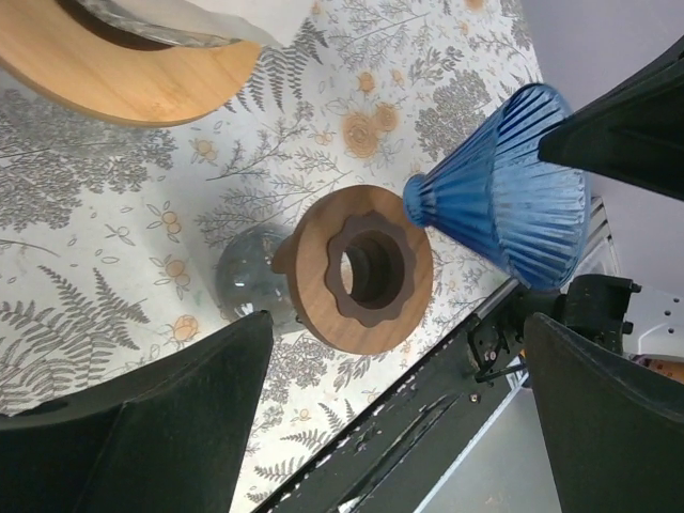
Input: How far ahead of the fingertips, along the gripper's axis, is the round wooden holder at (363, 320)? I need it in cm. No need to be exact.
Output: approx. 6 cm
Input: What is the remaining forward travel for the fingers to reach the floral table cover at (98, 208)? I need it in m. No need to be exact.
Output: approx. 0.14 m
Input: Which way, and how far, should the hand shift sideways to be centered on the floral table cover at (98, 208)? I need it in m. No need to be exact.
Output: left 0.20 m
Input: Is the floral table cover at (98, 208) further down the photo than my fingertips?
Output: no
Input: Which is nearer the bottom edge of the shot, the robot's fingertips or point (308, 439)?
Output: point (308, 439)
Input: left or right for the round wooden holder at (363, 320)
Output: left
